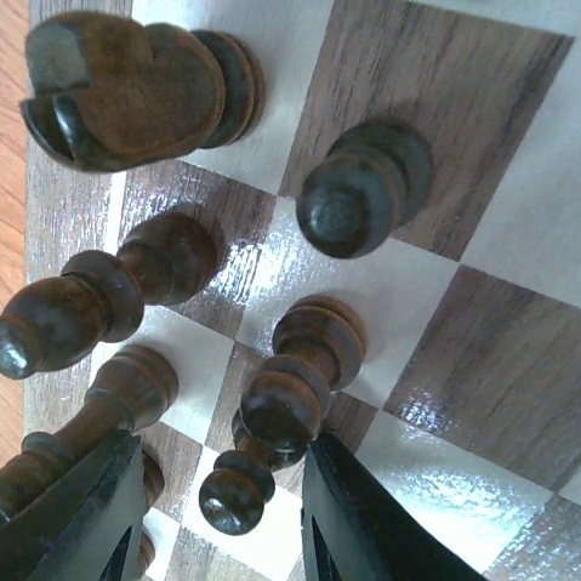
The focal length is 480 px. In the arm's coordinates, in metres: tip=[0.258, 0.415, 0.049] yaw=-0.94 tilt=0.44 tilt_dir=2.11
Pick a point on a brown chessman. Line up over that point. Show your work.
Brown chessman: pixel (130, 94)
Where the gripper would land: (245, 434)
Error right in the image ~ -0.001 m
Error up in the image ~ 0.069 m
Image right, in the arm's axes = (cos(yaw), sin(yaw)) = (cos(-0.94), sin(-0.94)) = (0.590, -0.808)
Image up, in the arm's axes = (-sin(yaw), cos(yaw)) = (0.808, 0.590)
Move = error right * image right + error up * image up = -0.001 * (0.590, -0.808) + 0.069 * (0.808, 0.590) = (0.055, 0.042) m
Target = tip + move = (0.258, 0.415) + (0.055, 0.042) = (0.313, 0.457) m
Length of the move = sqrt(0.055**2 + 0.042**2) = 0.069 m
Lined up before moving (within 0.02 m)? 0.069 >= 0.02, so no
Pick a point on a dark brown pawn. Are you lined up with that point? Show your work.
Dark brown pawn: pixel (51, 324)
Where the gripper would land: (245, 434)
Error right in the image ~ -0.010 m
Error up in the image ~ 0.042 m
Image right, in the arm's axes = (cos(yaw), sin(yaw)) = (cos(-0.94), sin(-0.94)) = (0.590, -0.808)
Image up, in the arm's axes = (-sin(yaw), cos(yaw)) = (0.808, 0.590)
Move = error right * image right + error up * image up = -0.010 * (0.590, -0.808) + 0.042 * (0.808, 0.590) = (0.028, 0.033) m
Target = tip + move = (0.258, 0.415) + (0.028, 0.033) = (0.286, 0.448) m
Length of the move = sqrt(0.028**2 + 0.033**2) = 0.043 m
Lined up (within 0.02 m)? 0.043 >= 0.02, so no
